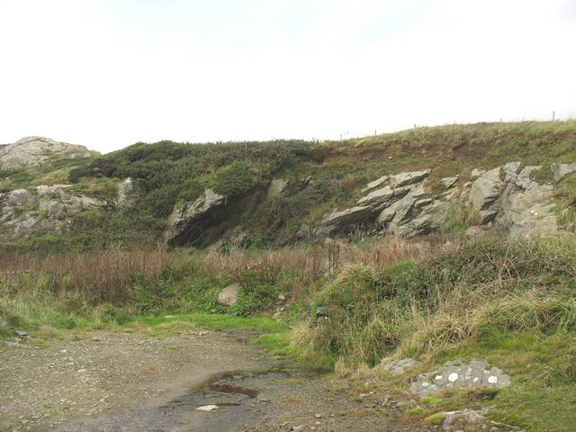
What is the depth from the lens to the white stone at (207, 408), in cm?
813.3
